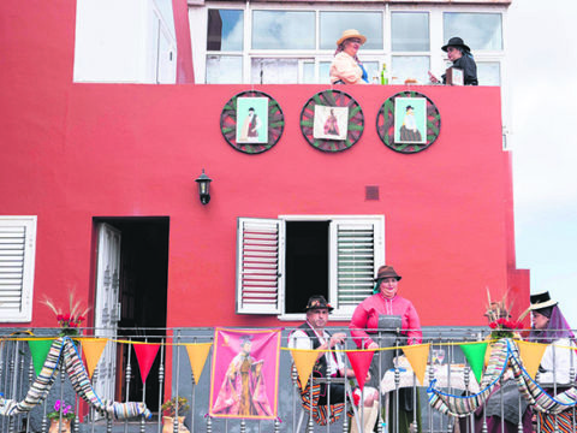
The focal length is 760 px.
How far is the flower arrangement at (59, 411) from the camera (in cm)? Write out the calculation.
Endpoints: (47, 414), (74, 414)
Actual size ~ 30.6 cm
Size in the image = 74 - 47 = 27 px
Depth = focal length * actual size / size in the image = 760 * 30.6 / 27 = 861.3 cm
